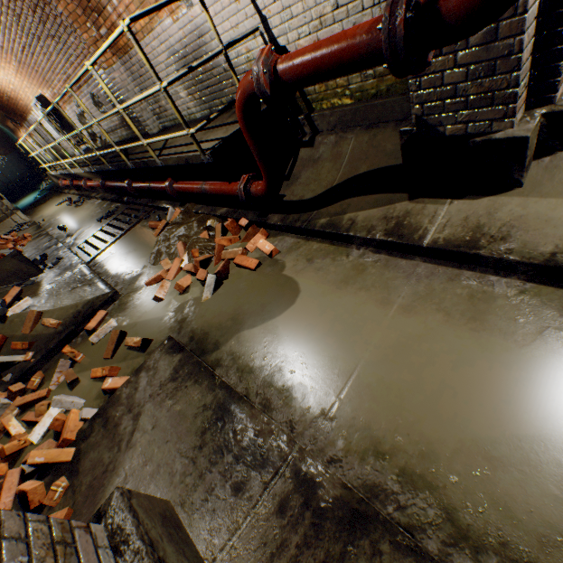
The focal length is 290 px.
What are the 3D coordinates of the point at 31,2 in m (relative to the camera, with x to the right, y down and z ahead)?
(-4.65, -5.19, 5.32)

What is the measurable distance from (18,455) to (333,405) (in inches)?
117

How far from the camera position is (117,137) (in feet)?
27.2

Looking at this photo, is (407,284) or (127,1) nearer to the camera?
(407,284)

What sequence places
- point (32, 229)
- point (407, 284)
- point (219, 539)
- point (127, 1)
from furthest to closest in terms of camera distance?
point (32, 229), point (127, 1), point (407, 284), point (219, 539)

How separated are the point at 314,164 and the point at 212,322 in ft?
7.51

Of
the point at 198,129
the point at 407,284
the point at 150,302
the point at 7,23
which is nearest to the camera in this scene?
the point at 407,284

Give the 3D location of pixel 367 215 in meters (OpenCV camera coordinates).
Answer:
(0.81, -0.62, 2.73)

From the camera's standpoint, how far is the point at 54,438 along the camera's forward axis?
2597 mm

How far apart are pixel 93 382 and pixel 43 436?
56 centimetres

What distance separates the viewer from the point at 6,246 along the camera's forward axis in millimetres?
7853

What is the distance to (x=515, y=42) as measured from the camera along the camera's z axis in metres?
1.69

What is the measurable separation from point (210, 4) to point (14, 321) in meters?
4.84

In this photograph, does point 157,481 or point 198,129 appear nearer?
point 157,481

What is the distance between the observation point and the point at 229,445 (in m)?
1.75

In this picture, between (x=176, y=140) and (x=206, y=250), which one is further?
(x=176, y=140)

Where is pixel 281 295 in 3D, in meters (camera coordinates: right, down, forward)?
(0.00, 0.13, 2.66)

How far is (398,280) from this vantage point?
2.25m

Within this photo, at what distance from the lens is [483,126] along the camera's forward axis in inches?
82.0

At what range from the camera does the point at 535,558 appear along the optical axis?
111cm

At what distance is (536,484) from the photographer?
1239 millimetres

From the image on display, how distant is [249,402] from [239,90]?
94.2 inches

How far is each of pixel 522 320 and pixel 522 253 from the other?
45cm
